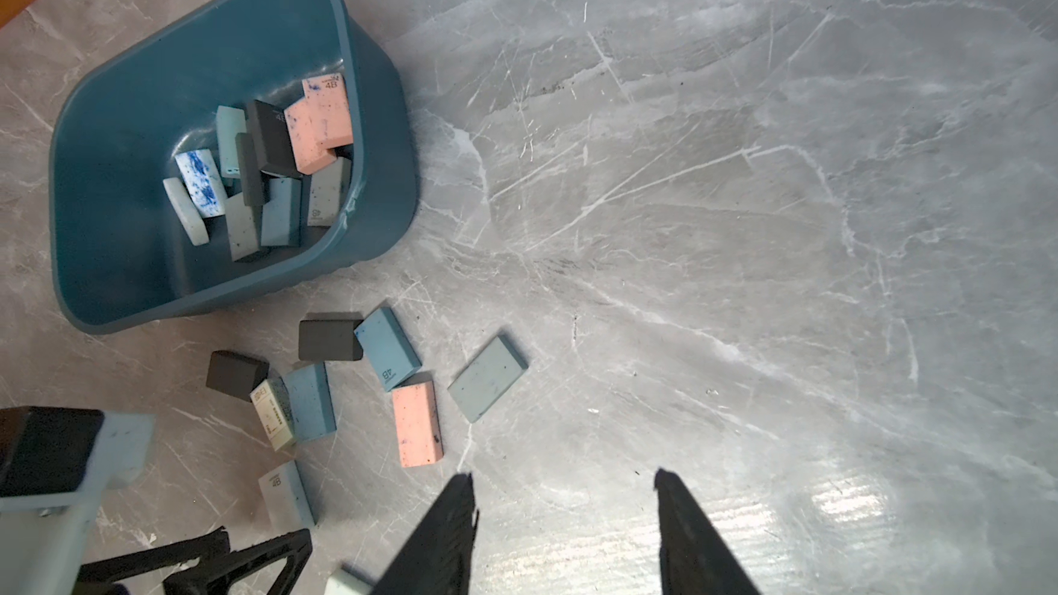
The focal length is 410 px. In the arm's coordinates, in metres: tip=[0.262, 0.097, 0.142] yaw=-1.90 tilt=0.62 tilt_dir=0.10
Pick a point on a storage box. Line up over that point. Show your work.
Storage box: pixel (125, 119)
Spot straight below the gripper: (636, 390)
Gap right in the picture ≈ -0.360 m
Gap up in the picture ≈ 0.166 m
Picture right, in the arm's axes = (cos(yaw), sin(yaw)) = (cos(-1.90), sin(-1.90)) = (-0.323, -0.946)
Picture up, in the arm's axes = (-sin(yaw), cos(yaw)) = (0.946, -0.323)
Move = gap right × picture right + gap up × picture up = -0.360 × (-0.323, -0.946) + 0.166 × (0.946, -0.323) = (0.273, 0.287) m
Goal = tip + move = (0.262, 0.097) + (0.273, 0.287) = (0.535, 0.384) m
Distance to move = √(0.273² + 0.287²) = 0.396 m
Lined up to begin with (within 0.02 m)? 0.396 ≥ 0.02, so no
